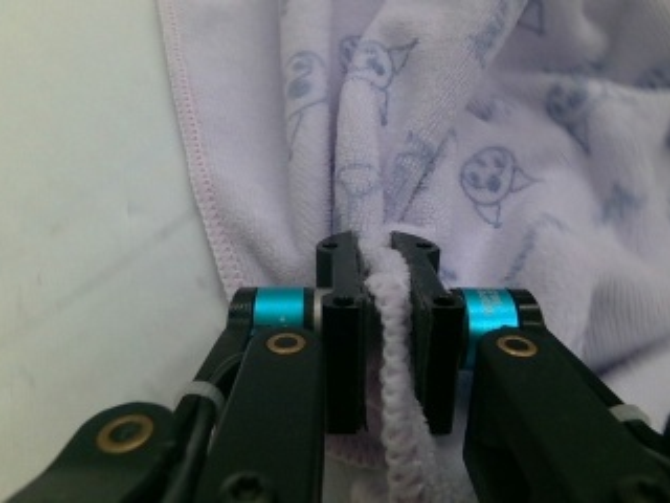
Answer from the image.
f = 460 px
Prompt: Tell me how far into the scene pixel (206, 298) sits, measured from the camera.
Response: Estimated at 11.7cm.

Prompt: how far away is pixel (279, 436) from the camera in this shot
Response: The depth is 5.2cm.

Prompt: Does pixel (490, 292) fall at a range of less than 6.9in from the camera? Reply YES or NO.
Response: YES.

